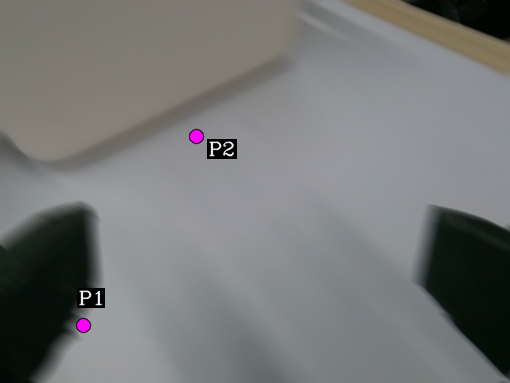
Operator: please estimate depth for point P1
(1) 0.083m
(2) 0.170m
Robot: (2)
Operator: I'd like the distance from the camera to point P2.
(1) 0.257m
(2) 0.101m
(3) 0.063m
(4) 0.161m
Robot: (1)
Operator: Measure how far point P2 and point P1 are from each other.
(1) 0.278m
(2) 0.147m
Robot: (2)
